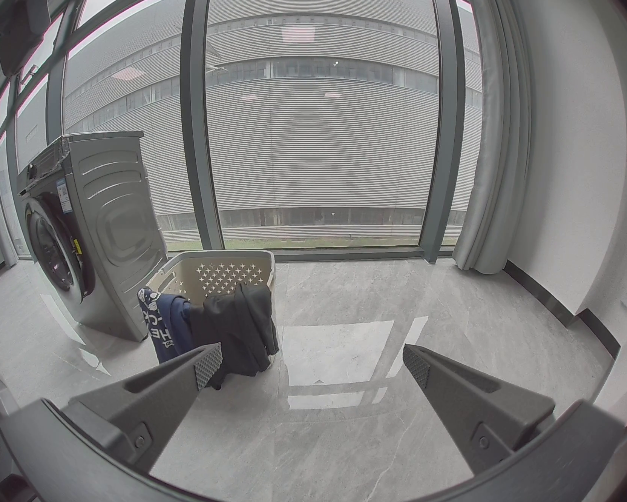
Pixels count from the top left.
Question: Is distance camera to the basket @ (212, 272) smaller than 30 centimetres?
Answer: no

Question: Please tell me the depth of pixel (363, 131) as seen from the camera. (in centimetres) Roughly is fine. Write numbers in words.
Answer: one hundred two centimetres

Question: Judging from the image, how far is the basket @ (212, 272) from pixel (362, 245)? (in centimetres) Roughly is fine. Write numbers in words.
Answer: one hundred one centimetres

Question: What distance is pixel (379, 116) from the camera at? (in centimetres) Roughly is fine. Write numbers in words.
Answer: ninety-eight centimetres

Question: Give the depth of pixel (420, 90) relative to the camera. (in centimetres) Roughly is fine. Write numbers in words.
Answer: ninety centimetres

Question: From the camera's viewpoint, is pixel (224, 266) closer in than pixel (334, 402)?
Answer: no

